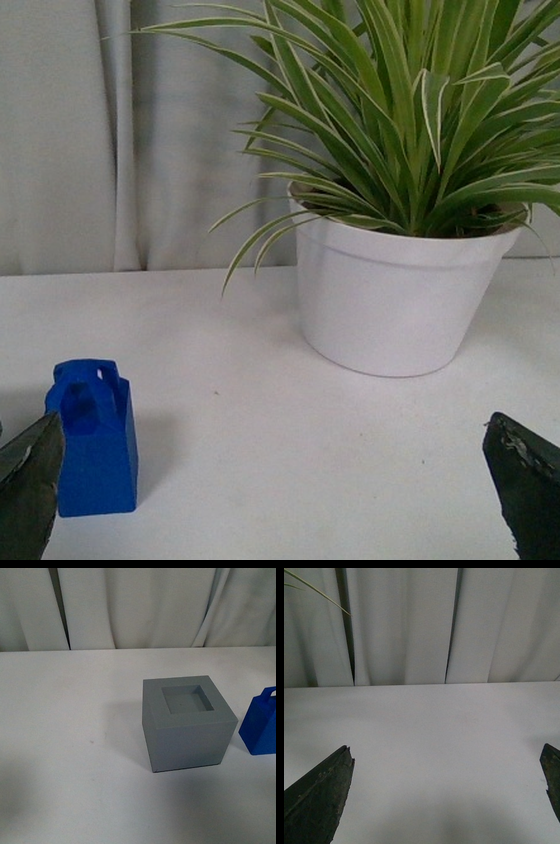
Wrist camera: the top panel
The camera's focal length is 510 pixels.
[request] To pick up the white pot located at (393, 306), how wide is it across? Give it in inches. Digits only.
[reply] 5.6
[request] Let me know the depth of the white pot located at (393, 306). Give it in inches. Digits only.
[reply] 14.7
